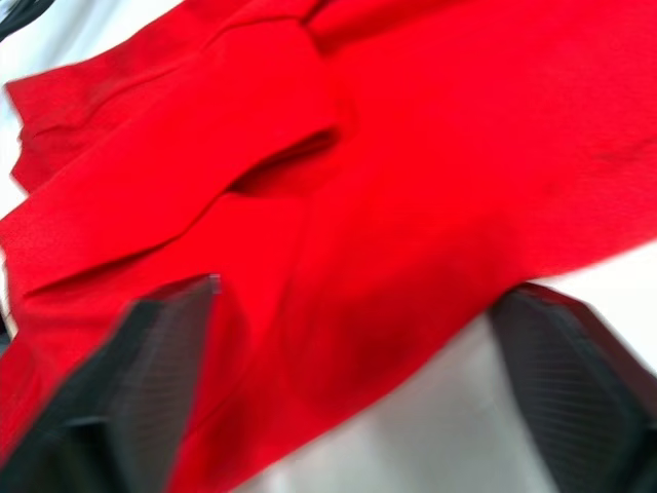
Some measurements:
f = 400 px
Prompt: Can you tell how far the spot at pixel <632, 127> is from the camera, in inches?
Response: 3.6 in.

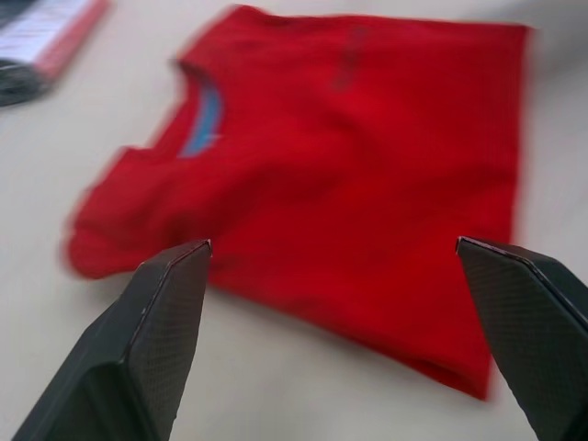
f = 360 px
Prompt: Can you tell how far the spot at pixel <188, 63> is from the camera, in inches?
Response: 9.9 in.

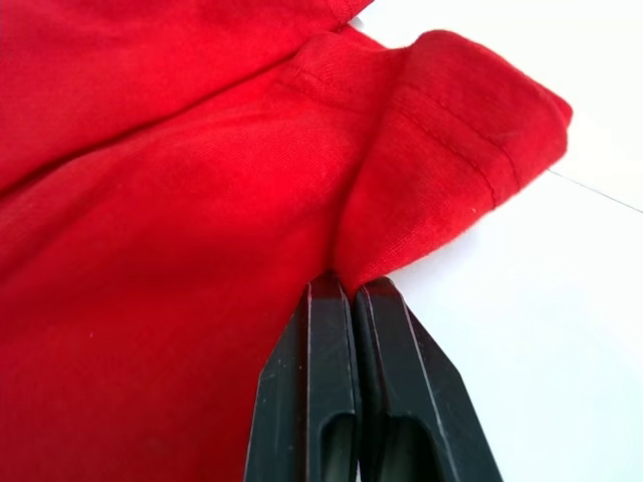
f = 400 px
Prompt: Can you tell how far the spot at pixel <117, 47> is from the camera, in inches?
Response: 4.6 in.

